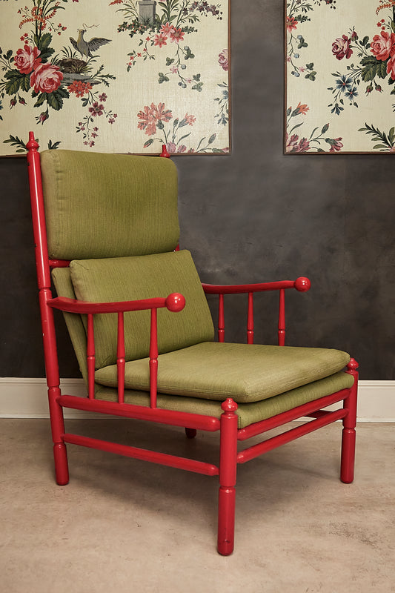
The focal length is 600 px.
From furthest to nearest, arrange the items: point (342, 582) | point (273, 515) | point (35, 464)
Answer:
1. point (35, 464)
2. point (273, 515)
3. point (342, 582)

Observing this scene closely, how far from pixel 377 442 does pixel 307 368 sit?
0.89 metres

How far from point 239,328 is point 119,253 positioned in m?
0.82

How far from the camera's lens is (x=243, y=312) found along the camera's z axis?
273cm

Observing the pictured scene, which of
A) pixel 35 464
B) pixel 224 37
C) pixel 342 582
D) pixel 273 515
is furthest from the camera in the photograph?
pixel 224 37

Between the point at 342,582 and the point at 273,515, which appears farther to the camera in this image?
the point at 273,515

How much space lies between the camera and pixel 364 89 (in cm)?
259

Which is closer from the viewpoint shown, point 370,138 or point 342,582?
point 342,582

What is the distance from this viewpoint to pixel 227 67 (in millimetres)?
2609

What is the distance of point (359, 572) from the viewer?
1461 millimetres

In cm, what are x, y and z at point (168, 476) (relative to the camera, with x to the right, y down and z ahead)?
(-10, 62, 208)

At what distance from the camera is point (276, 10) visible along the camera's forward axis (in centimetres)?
259

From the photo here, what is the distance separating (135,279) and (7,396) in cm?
117

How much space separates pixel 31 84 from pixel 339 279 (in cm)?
163

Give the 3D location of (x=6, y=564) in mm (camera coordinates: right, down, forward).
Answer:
(-478, 670, 1502)

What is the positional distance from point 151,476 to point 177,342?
0.47 meters

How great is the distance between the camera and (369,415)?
273 centimetres

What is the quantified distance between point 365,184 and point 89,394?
156 cm

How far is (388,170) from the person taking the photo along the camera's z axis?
2.64m

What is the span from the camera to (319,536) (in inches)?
64.7

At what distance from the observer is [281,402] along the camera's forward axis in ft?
5.47

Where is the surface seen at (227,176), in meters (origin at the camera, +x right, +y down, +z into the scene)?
(0.13, -0.53, 2.68)

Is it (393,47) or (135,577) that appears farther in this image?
(393,47)
